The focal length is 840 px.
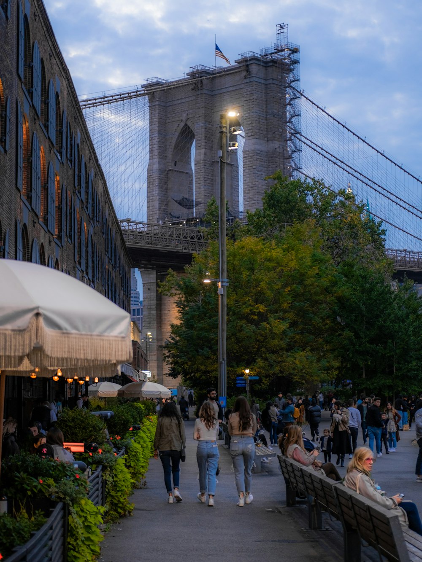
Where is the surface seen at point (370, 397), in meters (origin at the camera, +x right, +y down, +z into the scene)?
(6.63, 4.85, 34.75)

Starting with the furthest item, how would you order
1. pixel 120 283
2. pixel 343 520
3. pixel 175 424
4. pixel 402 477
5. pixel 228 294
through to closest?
pixel 120 283, pixel 228 294, pixel 402 477, pixel 175 424, pixel 343 520

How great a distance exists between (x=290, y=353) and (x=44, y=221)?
19.7 meters

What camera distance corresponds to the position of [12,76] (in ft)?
60.0

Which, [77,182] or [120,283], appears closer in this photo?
[77,182]

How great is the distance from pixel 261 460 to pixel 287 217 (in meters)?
45.4

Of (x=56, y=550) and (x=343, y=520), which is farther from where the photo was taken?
(x=343, y=520)

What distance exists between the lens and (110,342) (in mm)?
6289

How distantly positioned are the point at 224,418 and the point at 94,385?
6353 mm

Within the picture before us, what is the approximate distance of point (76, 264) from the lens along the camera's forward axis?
30984 mm

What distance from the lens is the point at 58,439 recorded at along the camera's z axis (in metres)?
10.9

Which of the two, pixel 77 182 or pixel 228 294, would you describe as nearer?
pixel 77 182

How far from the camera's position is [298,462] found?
12086 millimetres

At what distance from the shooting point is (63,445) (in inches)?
430

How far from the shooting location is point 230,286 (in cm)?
4181

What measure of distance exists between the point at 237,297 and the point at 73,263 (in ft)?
41.7

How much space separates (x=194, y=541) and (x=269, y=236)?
4920cm

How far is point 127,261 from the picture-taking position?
225ft

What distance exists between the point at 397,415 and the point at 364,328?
16.8m

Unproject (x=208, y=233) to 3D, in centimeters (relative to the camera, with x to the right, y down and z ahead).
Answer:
(-21, -367, 6431)

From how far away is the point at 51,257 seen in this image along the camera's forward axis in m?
24.6

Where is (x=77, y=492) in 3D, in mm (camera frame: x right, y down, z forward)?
(-1211, 1924, 7598)

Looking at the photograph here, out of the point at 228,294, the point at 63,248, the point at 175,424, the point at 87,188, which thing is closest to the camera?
the point at 175,424
